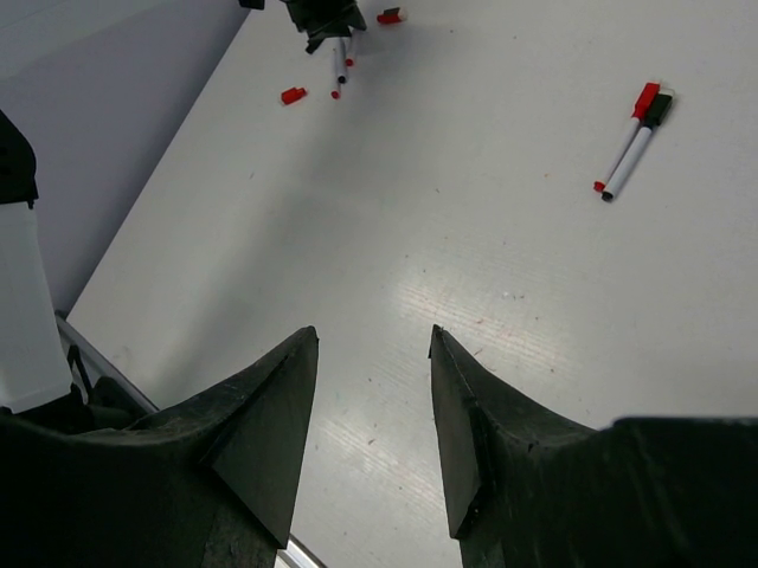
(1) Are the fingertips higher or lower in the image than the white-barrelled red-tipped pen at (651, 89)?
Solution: lower
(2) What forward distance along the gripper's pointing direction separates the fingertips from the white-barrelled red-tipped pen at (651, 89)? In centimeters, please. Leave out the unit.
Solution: 30.7
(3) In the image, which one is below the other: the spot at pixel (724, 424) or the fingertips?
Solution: the spot at pixel (724, 424)
